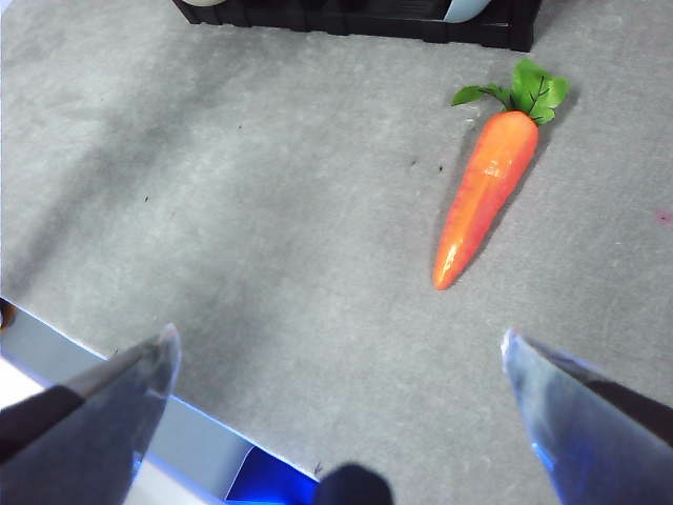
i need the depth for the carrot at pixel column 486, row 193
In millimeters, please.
roughly 340 mm
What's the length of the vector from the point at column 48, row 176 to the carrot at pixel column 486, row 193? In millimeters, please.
roughly 495 mm
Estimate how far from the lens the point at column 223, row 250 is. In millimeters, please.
roughly 430 mm
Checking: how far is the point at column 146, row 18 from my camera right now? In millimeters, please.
roughly 608 mm
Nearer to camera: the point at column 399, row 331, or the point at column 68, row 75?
the point at column 399, row 331
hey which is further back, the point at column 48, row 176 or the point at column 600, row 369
the point at column 48, row 176
